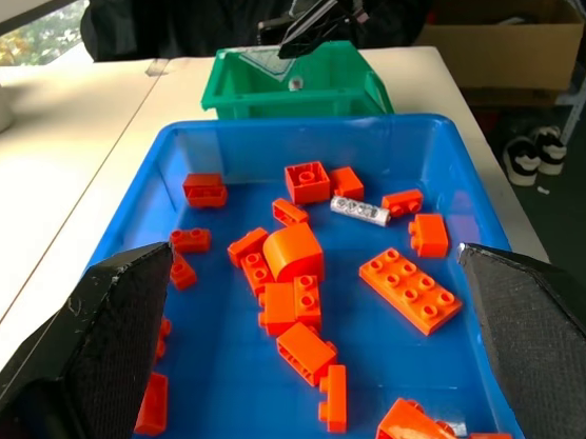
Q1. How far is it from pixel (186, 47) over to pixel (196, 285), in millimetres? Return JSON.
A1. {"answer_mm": 639}

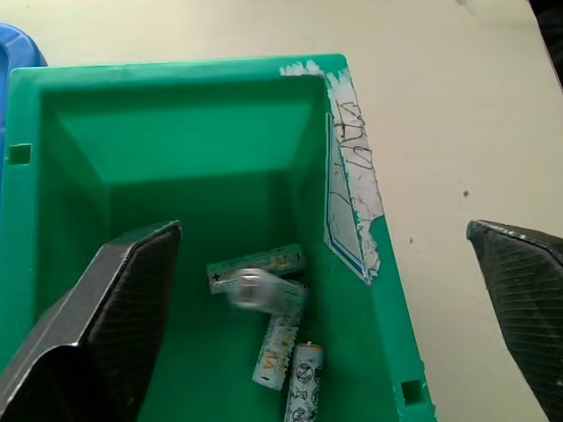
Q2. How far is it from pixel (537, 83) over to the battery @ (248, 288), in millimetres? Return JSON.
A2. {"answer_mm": 274}

